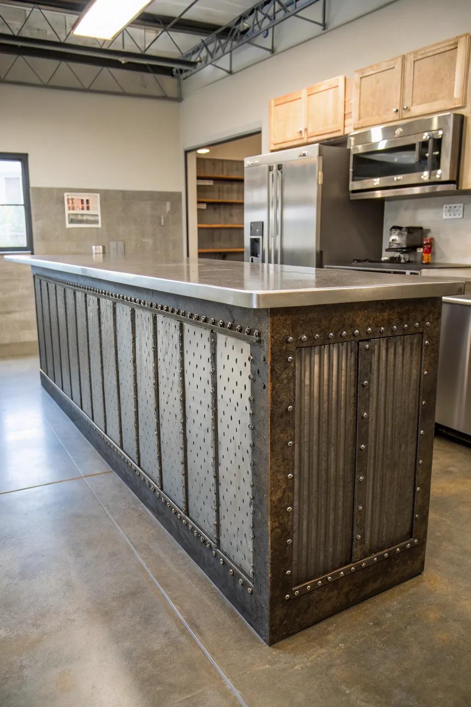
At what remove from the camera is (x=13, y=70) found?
22.0 ft

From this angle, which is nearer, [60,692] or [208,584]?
[60,692]

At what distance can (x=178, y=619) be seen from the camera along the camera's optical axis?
186 cm

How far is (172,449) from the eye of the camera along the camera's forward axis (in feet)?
7.58

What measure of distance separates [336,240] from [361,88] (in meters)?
1.24

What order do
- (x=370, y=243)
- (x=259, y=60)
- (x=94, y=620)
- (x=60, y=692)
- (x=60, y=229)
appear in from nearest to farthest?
(x=60, y=692)
(x=94, y=620)
(x=370, y=243)
(x=259, y=60)
(x=60, y=229)

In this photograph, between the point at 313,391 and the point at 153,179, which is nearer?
the point at 313,391

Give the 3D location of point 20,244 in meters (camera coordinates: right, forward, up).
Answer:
(-2.75, 7.15, 1.40)

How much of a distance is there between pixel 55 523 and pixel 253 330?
5.04ft

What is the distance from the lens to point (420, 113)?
13.4 feet

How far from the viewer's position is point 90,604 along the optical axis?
1.95m

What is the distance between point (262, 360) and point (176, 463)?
87 cm

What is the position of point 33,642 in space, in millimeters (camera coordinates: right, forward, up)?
(-636, 1757, -908)

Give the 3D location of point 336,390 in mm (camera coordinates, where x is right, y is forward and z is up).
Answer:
(314, 1736, -114)

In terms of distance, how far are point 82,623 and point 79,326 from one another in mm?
2003

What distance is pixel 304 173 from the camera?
4.95m

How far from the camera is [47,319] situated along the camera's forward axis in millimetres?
4246

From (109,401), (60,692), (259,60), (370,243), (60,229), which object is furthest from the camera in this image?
(60,229)

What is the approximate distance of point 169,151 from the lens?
7.91m

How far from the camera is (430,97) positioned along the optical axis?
3.99m

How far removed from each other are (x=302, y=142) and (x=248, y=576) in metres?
4.48

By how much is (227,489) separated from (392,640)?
69 centimetres

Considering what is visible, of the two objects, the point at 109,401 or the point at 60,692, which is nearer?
the point at 60,692
